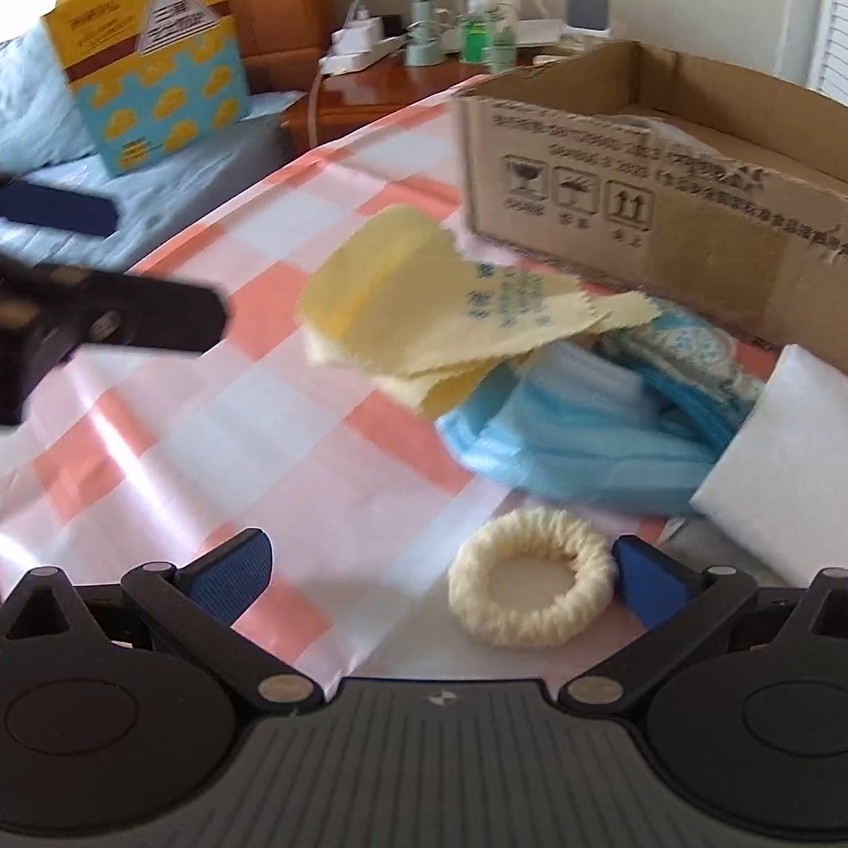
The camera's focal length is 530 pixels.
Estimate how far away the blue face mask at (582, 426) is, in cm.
16.1
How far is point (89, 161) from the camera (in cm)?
67.3
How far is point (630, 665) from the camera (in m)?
0.06
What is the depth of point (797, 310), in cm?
17.2
